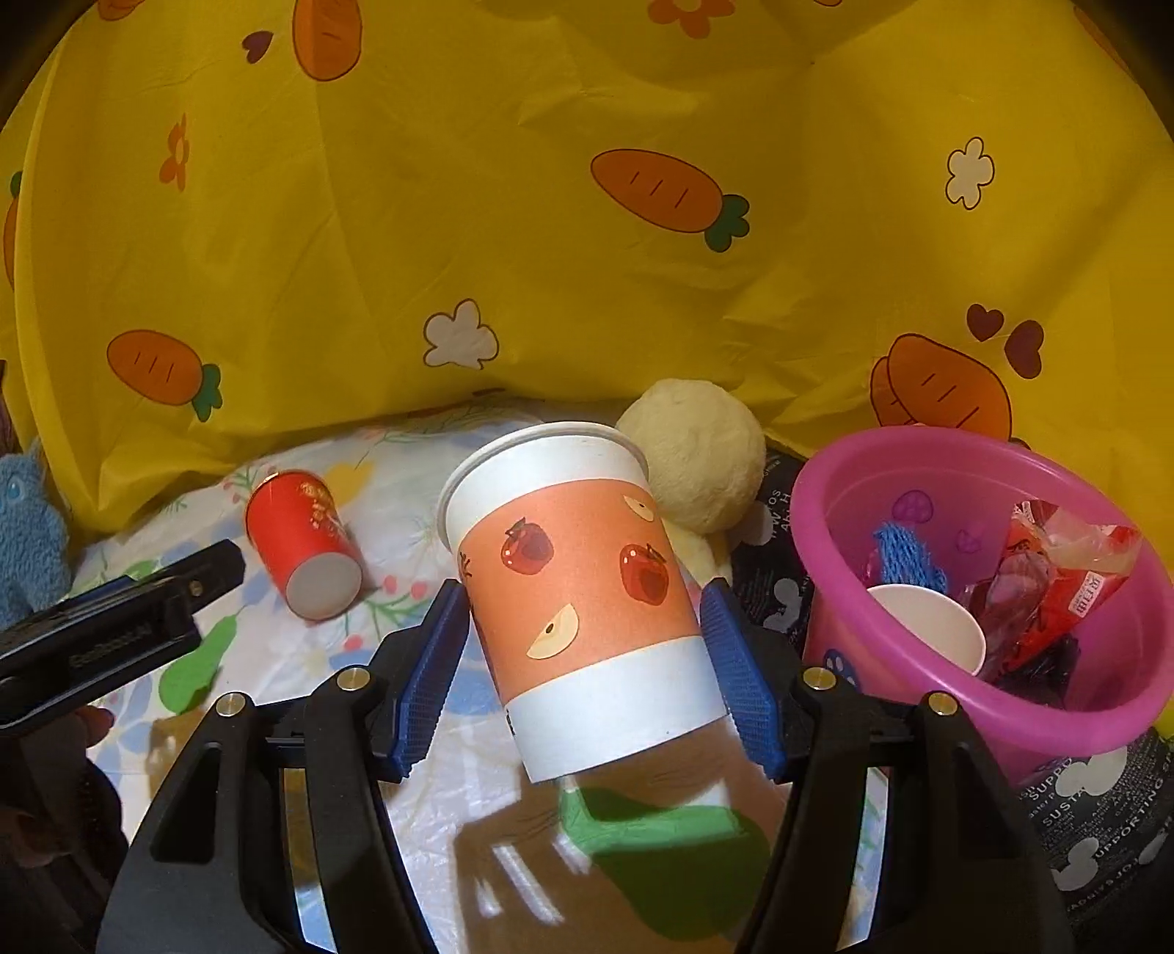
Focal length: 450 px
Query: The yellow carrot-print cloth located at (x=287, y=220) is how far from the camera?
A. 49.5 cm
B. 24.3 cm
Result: B. 24.3 cm
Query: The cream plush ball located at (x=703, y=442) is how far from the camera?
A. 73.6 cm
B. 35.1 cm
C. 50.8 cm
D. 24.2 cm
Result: B. 35.1 cm
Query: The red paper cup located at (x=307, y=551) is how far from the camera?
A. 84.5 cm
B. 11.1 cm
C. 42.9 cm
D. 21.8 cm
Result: D. 21.8 cm
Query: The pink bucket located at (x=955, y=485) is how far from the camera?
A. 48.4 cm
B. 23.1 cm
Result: B. 23.1 cm
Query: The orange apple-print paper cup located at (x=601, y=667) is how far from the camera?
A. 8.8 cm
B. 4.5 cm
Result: A. 8.8 cm
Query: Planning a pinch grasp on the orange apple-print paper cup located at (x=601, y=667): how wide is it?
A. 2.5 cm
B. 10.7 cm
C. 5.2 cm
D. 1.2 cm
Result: C. 5.2 cm
